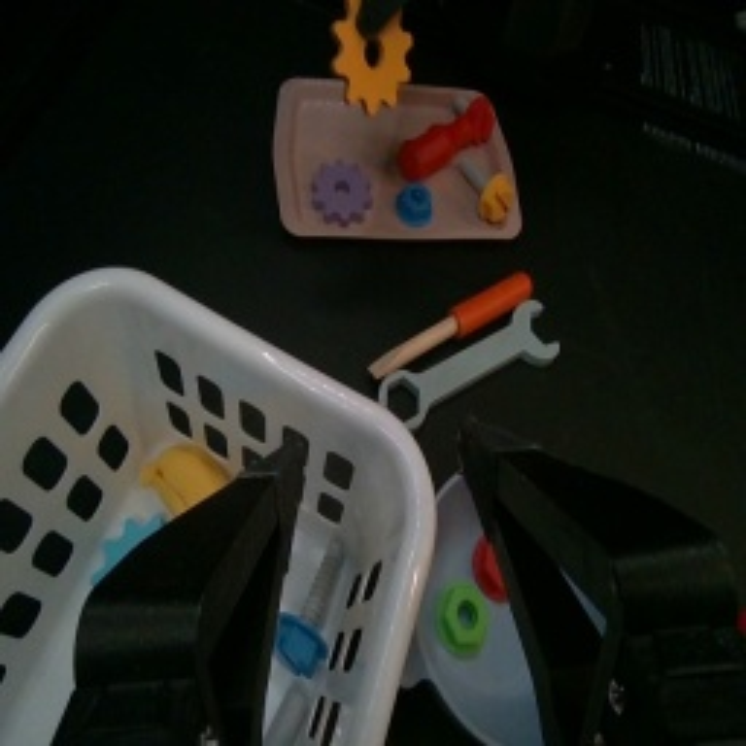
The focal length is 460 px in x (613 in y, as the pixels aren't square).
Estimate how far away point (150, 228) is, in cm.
34.5
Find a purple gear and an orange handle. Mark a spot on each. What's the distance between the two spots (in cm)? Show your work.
Purple gear: pixel (339, 193), depth ~ 36.8 cm
Orange handle: pixel (467, 327), depth ~ 33.0 cm
Offset in the image plane ~ 12.7 cm
Depth offset = 36.8 - 33.0 = 3.8 cm
Total distance = sqrt(offset in the image plane**2 + depth offset**2) = sqrt(12.7**2 + 3.8**2) = 13.3 cm
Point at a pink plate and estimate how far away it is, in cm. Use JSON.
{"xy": [310, 132], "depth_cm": 39.5}
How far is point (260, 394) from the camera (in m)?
0.215
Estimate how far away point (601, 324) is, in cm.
35.9
